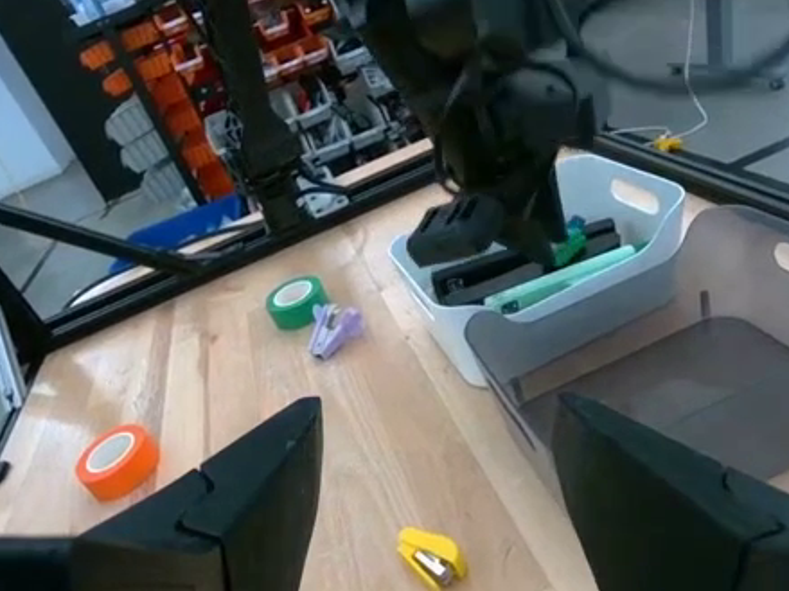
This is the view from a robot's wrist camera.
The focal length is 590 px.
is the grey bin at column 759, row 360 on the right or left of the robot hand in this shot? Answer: right
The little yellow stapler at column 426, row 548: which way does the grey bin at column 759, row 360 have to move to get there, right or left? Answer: left
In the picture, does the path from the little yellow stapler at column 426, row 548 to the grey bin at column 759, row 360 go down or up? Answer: up
